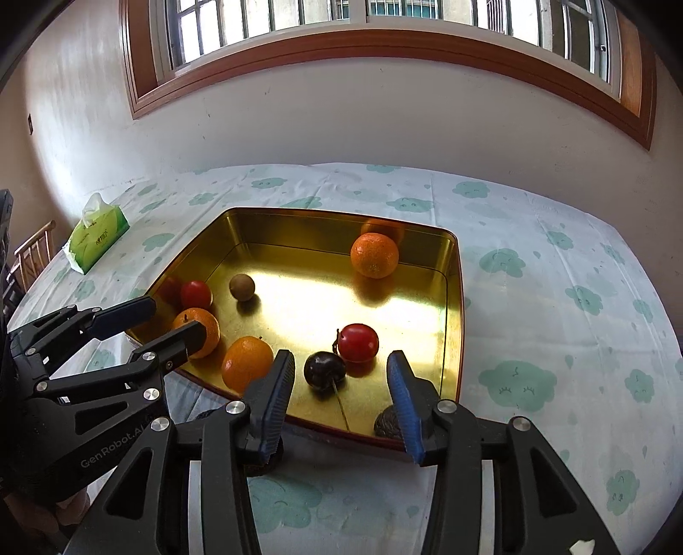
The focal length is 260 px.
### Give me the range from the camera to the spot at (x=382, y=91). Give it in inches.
16.6 inches.

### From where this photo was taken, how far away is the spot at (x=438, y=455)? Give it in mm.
61 millimeters or so.

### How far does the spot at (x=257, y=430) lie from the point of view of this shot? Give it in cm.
Its depth is about 6.8 centimeters.

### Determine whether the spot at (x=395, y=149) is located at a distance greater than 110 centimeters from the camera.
no

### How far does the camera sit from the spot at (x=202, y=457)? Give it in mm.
Around 50 millimeters.

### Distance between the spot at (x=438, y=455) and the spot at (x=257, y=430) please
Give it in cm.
Best guess: 5.4 centimeters.

